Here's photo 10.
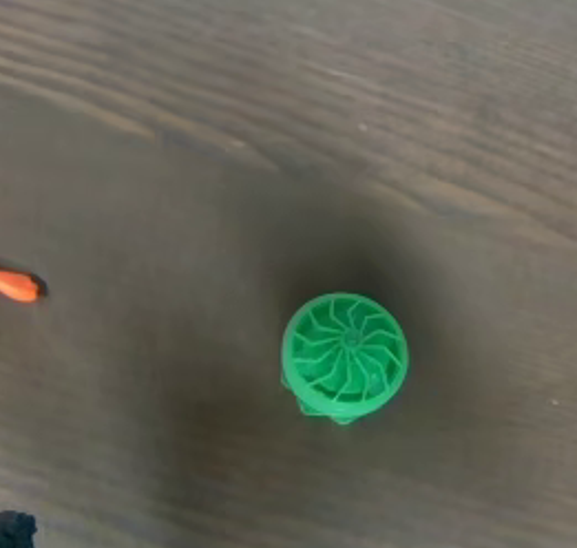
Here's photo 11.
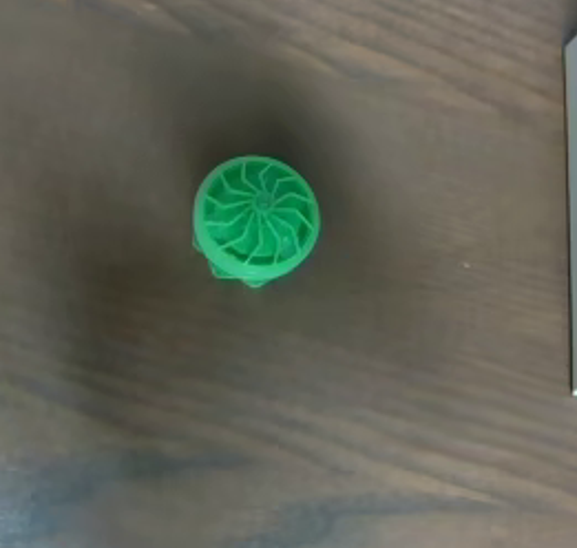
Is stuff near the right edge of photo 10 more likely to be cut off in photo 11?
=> No
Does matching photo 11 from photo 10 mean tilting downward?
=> Yes
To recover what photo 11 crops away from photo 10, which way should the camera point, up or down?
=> Up
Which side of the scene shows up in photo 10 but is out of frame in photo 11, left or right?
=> Left
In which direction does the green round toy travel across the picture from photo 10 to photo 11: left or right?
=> Left
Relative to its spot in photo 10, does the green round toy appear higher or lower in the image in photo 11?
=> Higher
